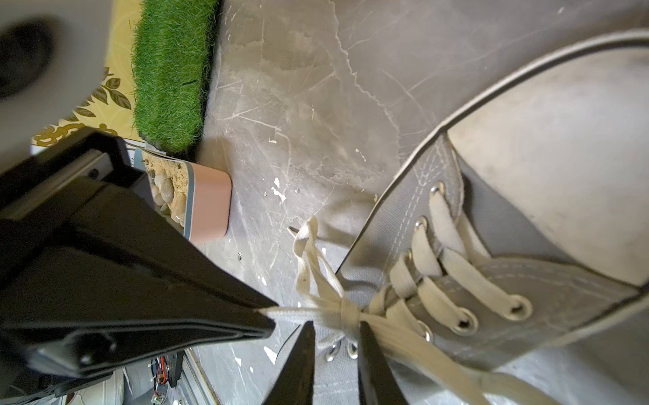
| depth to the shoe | 3 in |
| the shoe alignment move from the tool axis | 2 in to the right and 1 in up |
